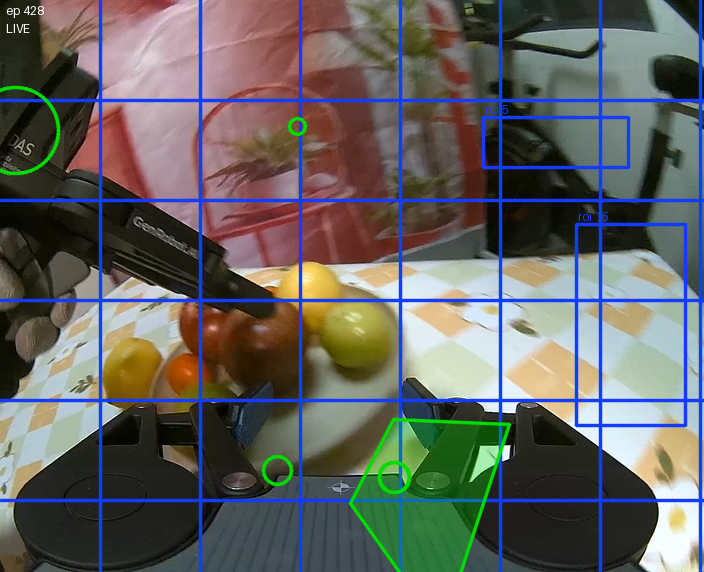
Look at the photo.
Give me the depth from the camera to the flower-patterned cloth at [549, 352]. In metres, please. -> 0.197
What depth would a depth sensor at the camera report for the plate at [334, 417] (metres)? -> 0.196
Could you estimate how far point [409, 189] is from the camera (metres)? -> 0.966
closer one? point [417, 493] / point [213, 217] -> point [417, 493]
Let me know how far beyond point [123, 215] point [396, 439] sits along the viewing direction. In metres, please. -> 0.070
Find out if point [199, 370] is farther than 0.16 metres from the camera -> Yes
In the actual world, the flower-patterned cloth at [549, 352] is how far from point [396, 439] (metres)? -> 0.127
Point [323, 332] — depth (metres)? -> 0.228
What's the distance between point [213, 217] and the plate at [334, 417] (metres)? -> 0.752
